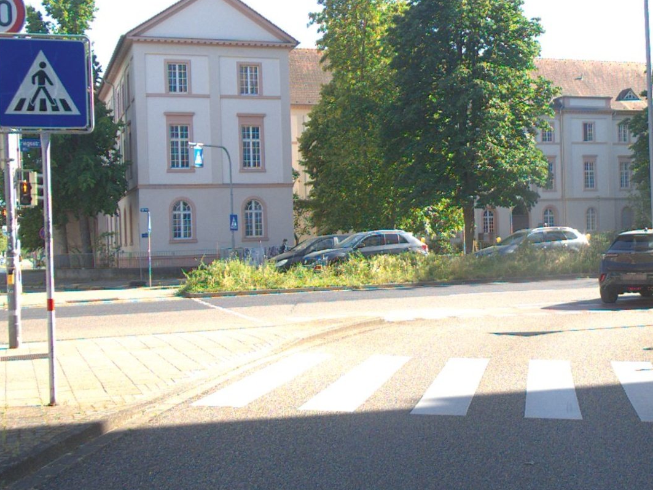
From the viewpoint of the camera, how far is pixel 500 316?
1803cm

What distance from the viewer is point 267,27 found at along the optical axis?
58200 millimetres

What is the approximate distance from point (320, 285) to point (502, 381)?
16829 mm

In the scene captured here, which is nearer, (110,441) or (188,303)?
(110,441)

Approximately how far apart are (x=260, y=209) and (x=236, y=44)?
909cm

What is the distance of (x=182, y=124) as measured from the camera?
5713 cm

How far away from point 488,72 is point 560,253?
2091 centimetres

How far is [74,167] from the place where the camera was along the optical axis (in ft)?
180

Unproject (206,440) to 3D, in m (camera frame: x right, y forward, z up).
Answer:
(-0.90, 7.62, -1.41)

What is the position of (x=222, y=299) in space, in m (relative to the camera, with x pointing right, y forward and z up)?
(-2.61, 25.48, -1.31)

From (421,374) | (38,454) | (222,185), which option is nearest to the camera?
(38,454)

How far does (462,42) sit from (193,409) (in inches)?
1816

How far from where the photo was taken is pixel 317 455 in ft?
23.2

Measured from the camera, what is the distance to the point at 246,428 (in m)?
8.04

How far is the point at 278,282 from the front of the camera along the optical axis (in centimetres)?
2718

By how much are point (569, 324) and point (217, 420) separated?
31.9 ft

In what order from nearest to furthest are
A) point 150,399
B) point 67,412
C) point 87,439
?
point 87,439, point 67,412, point 150,399

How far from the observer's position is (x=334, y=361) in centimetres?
1219

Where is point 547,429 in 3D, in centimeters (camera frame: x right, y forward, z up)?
(181, 800, -144)

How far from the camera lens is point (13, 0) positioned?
1002 centimetres

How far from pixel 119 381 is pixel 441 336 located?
5.70m

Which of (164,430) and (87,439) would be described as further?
(164,430)

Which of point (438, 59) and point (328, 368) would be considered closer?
point (328, 368)
